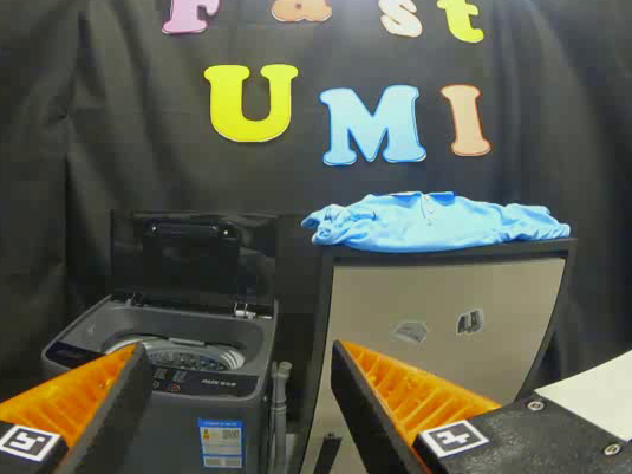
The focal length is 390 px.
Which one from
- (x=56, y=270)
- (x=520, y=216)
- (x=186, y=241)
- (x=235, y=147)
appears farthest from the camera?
(x=235, y=147)

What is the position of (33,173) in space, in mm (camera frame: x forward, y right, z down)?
(876, -798, -187)

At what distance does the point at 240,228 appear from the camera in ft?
2.47

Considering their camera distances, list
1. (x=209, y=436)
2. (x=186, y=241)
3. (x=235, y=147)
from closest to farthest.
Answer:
1. (x=209, y=436)
2. (x=186, y=241)
3. (x=235, y=147)

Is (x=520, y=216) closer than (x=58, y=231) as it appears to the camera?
Yes

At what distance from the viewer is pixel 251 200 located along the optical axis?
4.164 ft

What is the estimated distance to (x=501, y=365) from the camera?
1.737 feet

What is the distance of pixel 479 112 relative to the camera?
1.34 meters

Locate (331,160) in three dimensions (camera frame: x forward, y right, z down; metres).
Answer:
(1.305, 0.057, -0.299)

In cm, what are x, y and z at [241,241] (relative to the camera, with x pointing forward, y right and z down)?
(76.0, -14.6, 1.2)

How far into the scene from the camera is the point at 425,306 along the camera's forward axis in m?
0.49

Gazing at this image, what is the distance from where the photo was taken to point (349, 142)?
1.30 meters

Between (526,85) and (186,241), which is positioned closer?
(186,241)

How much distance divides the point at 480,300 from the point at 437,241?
0.395 ft

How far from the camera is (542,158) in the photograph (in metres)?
1.26

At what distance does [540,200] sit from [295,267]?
0.94 metres

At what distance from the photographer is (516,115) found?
1347 mm

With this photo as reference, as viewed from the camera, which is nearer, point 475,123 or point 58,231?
point 58,231

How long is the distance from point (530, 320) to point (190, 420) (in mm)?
508

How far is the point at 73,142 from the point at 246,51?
0.71 meters

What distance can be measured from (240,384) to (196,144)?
980 mm

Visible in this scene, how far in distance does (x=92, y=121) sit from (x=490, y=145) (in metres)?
1.43

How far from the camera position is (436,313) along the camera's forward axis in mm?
495
